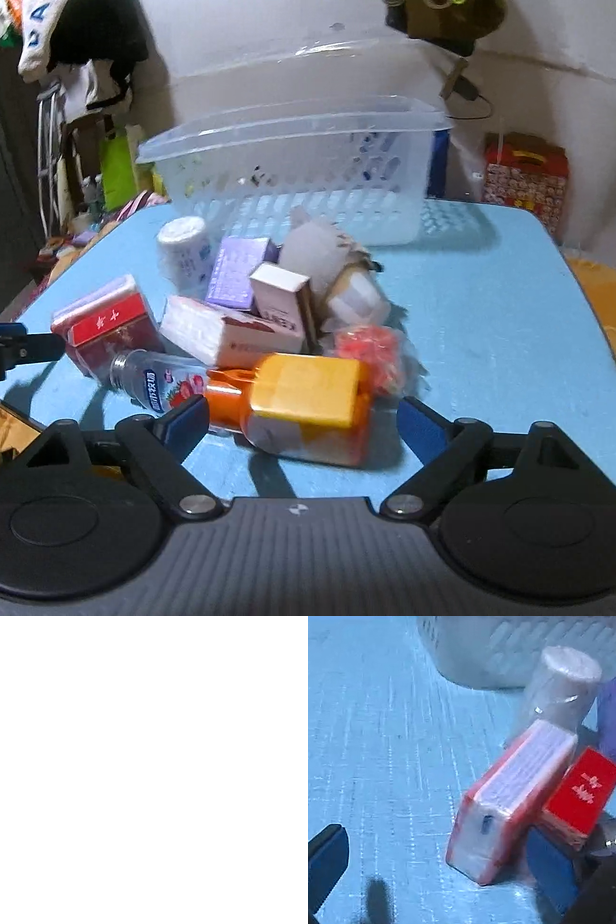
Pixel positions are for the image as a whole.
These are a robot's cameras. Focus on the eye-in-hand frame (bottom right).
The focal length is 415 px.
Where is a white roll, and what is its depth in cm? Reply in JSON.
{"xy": [559, 688], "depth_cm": 22.4}
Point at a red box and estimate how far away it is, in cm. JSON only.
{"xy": [581, 794], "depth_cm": 17.5}
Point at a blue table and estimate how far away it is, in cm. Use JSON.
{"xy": [325, 722], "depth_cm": 27.9}
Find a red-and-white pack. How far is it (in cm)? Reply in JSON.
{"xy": [509, 799], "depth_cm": 16.2}
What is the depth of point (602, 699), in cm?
26.1
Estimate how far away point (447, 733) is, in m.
0.280
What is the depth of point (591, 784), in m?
0.180
